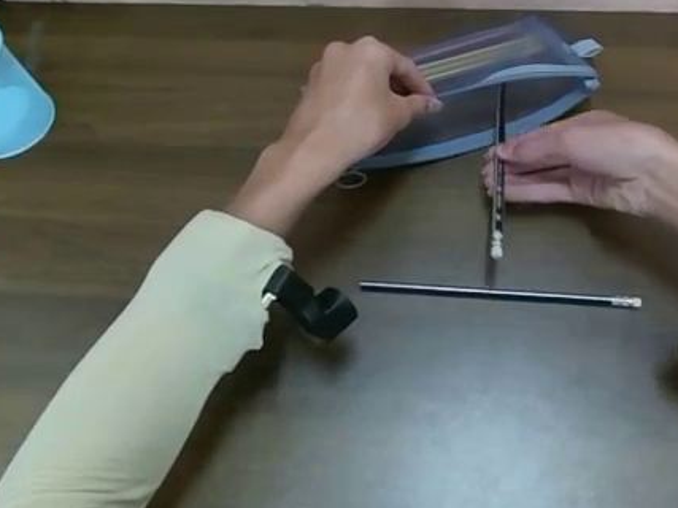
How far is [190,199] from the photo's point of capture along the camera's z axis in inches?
23.91

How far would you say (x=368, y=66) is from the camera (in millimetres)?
459

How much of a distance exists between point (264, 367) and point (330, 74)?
0.218m

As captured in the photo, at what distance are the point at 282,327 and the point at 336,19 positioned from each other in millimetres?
330

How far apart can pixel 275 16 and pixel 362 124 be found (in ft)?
0.966

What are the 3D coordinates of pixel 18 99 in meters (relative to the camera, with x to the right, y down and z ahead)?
(-0.267, -0.143, 0.634)

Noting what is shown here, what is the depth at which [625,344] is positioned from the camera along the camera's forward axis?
493 millimetres

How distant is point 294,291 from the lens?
16.98 inches

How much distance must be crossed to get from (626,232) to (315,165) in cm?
23.9

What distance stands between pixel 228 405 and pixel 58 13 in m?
0.452

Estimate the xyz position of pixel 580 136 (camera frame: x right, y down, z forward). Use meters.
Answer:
(0.153, -0.081, 0.461)

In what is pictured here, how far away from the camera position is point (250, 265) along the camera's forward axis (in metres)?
0.415

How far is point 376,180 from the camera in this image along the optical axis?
586 mm

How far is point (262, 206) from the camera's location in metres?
0.433

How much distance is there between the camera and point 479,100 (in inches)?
22.81

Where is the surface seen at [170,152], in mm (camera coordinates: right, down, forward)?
(-139, -93, 625)

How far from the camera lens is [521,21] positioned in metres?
0.606
